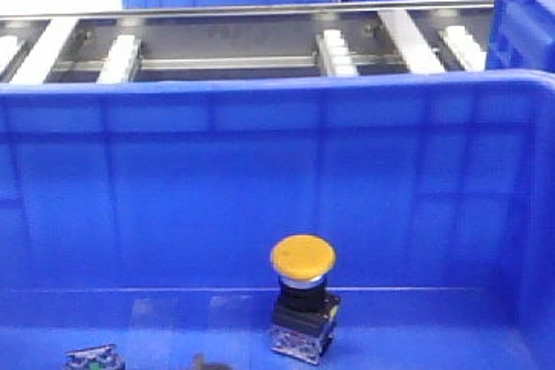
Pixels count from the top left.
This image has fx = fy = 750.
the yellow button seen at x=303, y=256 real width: 38 mm
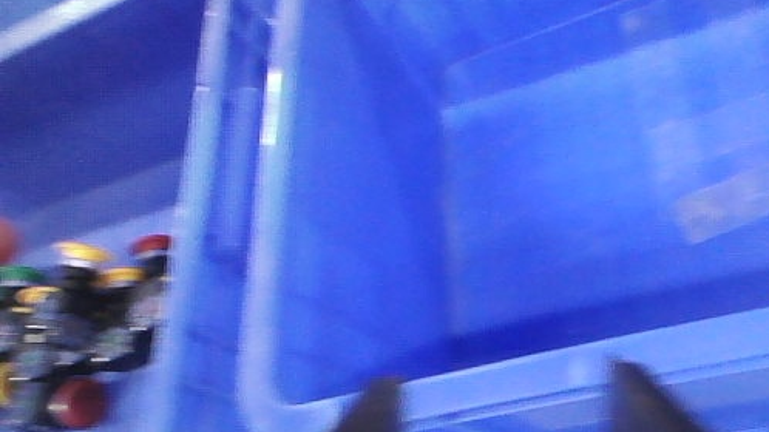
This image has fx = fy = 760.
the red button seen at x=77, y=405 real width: 45 mm
